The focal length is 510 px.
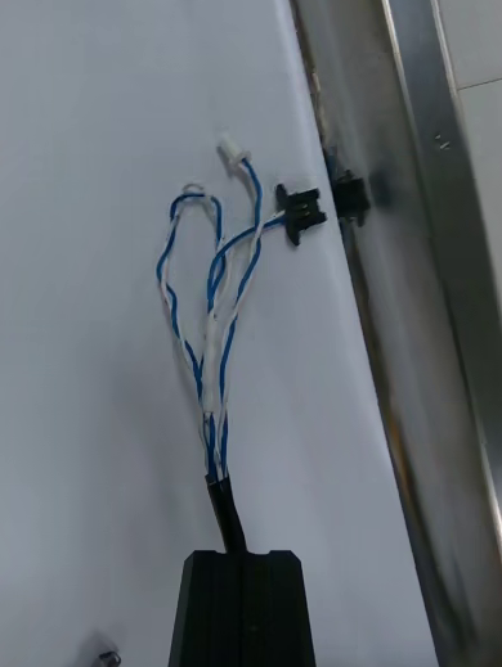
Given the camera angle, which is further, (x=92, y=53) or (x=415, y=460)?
(x=415, y=460)

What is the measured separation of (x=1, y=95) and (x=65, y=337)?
6.1 centimetres

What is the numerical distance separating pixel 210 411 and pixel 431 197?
0.254 feet

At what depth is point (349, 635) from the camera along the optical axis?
0.156 metres

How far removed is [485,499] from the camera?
0.118 m

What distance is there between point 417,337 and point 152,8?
10.3 cm

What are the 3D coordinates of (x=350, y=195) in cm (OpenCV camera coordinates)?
(2.5, -3.5, 12.8)

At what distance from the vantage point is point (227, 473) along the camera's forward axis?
13.6cm

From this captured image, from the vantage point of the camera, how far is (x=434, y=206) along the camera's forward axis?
10.5 centimetres

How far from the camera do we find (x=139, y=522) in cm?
14.2

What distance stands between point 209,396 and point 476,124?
10.5cm

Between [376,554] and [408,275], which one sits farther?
[376,554]

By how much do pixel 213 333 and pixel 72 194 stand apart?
0.164 feet

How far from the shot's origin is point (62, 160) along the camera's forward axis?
12.4 centimetres

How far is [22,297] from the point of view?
128mm

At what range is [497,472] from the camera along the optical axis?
116mm

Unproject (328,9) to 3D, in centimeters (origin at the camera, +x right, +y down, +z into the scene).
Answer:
(1.8, -7.3, 11.2)

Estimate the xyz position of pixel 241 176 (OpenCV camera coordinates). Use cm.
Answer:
(-0.3, -4.0, 12.9)

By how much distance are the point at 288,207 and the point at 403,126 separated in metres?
0.036

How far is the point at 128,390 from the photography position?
5.33 inches

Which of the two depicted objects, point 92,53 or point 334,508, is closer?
point 92,53
